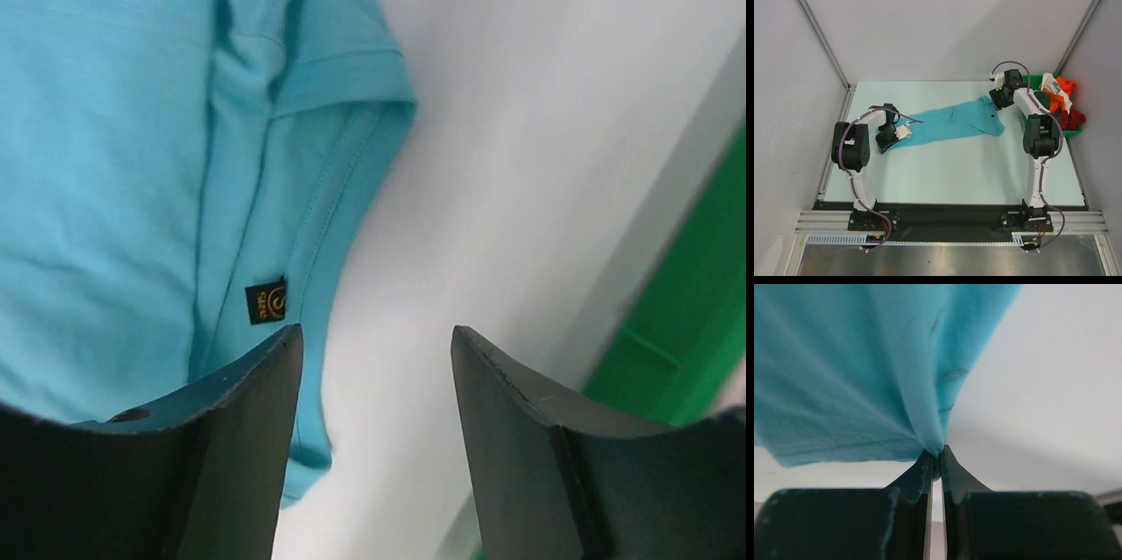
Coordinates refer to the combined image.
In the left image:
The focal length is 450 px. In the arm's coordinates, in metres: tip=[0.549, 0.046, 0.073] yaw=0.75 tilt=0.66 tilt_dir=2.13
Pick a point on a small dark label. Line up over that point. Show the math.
Small dark label: pixel (265, 300)
Where the gripper would land: (365, 285)
Gap right in the picture ~ -0.044 m
Gap up in the picture ~ -0.002 m
Picture right, in the arm's axes = (cos(yaw), sin(yaw)) = (cos(0.75), sin(0.75)) = (0.732, 0.682)
Picture up, in the arm's axes = (-sin(yaw), cos(yaw)) = (-0.682, 0.732)
Move = gap right * picture right + gap up * picture up = -0.044 * (0.732, 0.682) + (-0.002) * (-0.682, 0.732) = (-0.031, -0.031) m
New position = tip + move = (0.549, 0.046) + (-0.031, -0.031) = (0.518, 0.015) m
Length of the move = sqrt((-0.031)**2 + (-0.031)**2) = 0.044 m
Lined up to begin with (within 0.02 m)? 0.044 >= 0.02, so no
